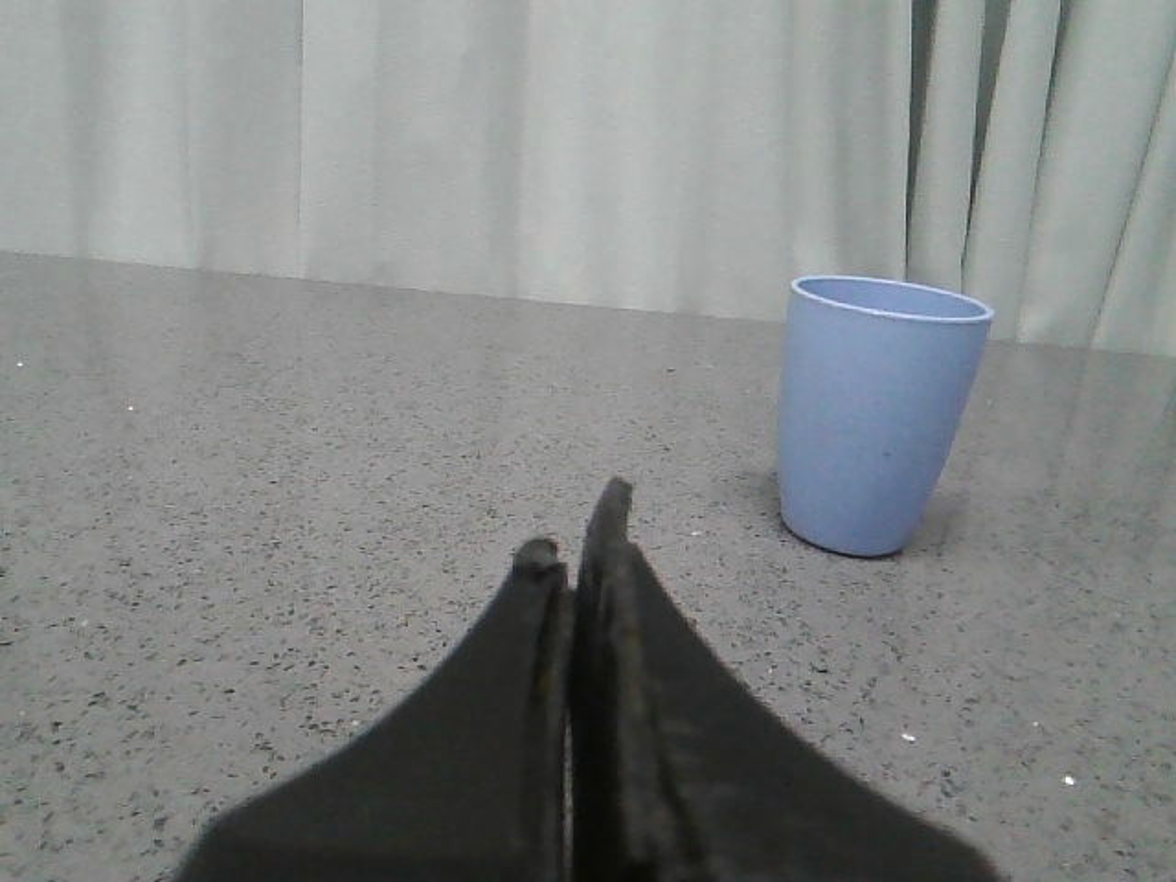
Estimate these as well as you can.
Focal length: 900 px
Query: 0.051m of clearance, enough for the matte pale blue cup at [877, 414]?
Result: No.
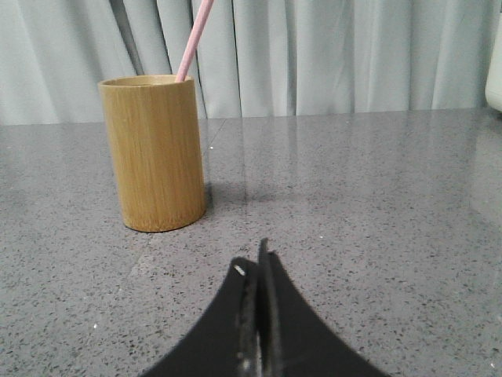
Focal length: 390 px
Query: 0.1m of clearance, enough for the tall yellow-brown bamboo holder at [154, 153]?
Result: Yes.
